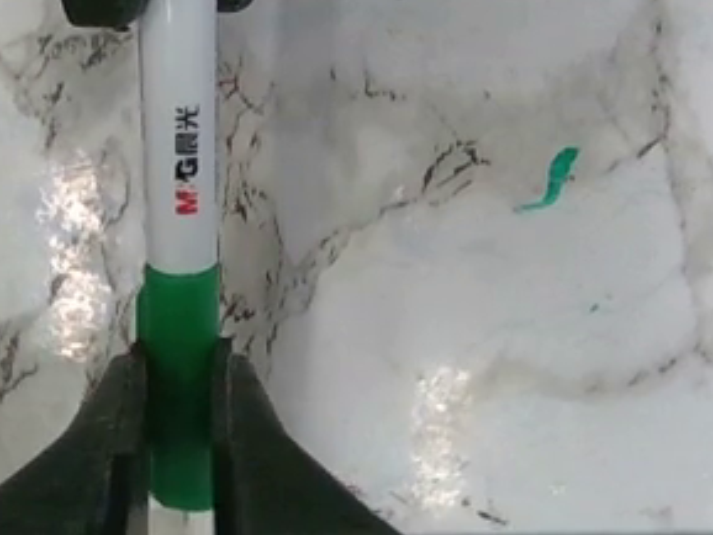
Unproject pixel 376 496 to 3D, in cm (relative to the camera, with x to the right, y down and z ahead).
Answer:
(0.3, 4.6, 19.9)

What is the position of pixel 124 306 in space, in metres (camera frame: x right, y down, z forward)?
(-0.046, 0.008, 0.189)

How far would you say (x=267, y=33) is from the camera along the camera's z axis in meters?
0.18

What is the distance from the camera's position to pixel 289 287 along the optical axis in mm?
189

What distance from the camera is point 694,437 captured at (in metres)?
0.20

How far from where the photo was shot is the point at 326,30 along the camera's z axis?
179 mm

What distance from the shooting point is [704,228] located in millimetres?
189

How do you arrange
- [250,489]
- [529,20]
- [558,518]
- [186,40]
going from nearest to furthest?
[250,489] < [186,40] < [529,20] < [558,518]

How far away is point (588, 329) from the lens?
0.19 metres

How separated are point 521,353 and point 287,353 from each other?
0.149 feet

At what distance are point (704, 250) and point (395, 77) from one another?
66mm

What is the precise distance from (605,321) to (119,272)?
9.4 cm

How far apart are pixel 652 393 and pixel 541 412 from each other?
0.02 m

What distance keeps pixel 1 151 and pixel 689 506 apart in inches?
6.00

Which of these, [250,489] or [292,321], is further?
[292,321]

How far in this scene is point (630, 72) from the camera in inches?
7.20

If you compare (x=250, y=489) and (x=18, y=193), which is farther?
(x=18, y=193)

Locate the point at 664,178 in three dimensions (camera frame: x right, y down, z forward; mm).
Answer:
(56, -16, 187)

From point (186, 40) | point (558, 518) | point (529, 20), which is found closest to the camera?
point (186, 40)

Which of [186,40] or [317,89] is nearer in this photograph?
[186,40]

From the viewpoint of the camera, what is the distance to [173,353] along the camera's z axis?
136mm

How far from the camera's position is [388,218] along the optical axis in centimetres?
18.7
